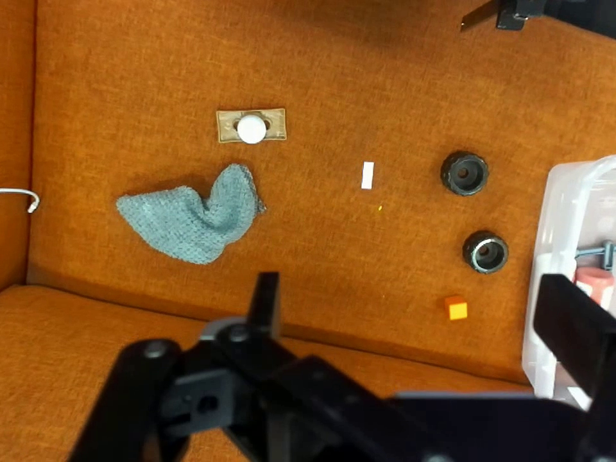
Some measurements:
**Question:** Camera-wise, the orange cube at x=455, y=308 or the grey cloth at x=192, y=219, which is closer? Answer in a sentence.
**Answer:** The orange cube at x=455, y=308 and the grey cloth at x=192, y=219 differ in depth, and the closer of them is the grey cloth.

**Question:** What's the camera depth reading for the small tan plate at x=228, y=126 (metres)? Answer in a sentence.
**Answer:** In this image, the depth of the small tan plate at x=228, y=126 is roughly 0.63 m.

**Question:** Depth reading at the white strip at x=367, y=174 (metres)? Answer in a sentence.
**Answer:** The z-distance from the camera to the white strip at x=367, y=174 is 0.67 m.

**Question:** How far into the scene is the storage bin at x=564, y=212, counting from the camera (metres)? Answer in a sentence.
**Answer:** The storage bin at x=564, y=212 has a depth from the camera of 0.62 m.

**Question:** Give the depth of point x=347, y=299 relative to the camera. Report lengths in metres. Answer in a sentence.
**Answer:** From the lens, point x=347, y=299 is about 0.72 m away.

